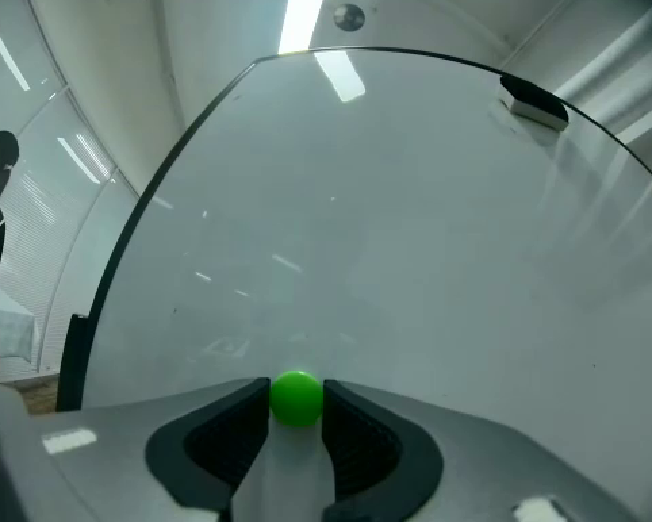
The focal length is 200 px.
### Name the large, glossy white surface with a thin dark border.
A whiteboard

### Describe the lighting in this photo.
Indoor light with bright ceiling lights and reflections

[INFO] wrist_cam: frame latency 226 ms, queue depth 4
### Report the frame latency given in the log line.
The frame latency is 226 ms.

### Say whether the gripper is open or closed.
Closed on a green object

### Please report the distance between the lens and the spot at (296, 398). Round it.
About 9 centimetres.

